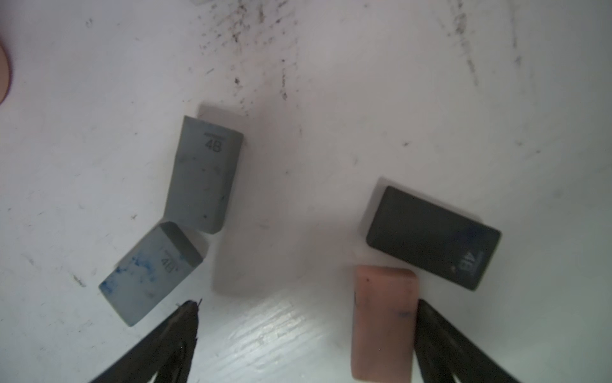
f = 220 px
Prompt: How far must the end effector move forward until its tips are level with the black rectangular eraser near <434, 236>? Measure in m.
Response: 0.007

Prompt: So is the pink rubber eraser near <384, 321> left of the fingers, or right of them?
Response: right

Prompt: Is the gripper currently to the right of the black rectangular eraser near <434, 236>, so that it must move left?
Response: Nope.

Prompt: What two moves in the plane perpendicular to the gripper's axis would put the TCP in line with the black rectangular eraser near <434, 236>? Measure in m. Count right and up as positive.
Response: 0.051, 0.034

